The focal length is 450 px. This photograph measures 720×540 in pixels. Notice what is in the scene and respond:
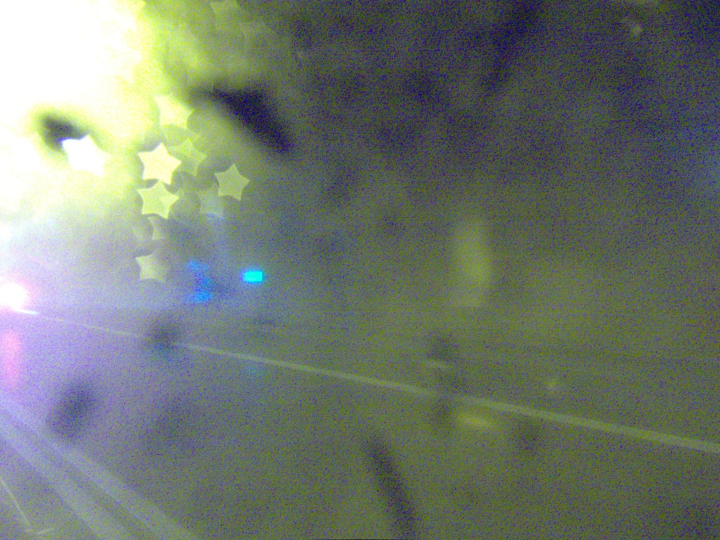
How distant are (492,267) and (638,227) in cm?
274

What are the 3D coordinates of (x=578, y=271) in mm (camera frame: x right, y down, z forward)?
(4041, 32, 8267)

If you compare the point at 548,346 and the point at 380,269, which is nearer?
the point at 548,346

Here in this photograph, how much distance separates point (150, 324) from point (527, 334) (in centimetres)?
1102

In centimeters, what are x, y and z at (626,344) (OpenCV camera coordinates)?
(453, 124, 759)

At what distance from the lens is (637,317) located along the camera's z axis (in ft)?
24.9

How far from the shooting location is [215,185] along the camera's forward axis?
15.7 meters

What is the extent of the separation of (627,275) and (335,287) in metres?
7.17

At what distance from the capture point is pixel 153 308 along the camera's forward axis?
688 inches

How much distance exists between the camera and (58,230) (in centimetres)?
2074

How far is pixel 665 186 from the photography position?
7320mm

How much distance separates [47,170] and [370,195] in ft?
37.4

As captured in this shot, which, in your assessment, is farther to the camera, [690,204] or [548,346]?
[548,346]

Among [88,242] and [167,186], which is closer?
[167,186]

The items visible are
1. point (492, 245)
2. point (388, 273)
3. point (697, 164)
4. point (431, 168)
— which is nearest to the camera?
point (697, 164)

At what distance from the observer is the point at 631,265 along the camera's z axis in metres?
7.74

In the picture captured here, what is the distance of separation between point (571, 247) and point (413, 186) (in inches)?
149

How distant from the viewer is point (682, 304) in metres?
7.16

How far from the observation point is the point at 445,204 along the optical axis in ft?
32.9

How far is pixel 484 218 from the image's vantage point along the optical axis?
951 cm

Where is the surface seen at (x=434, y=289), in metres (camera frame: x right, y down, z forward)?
(1.73, 0.44, 10.28)

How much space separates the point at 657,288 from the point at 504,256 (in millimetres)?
2748

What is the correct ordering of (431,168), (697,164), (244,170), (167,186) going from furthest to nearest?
(167,186) > (244,170) > (431,168) > (697,164)
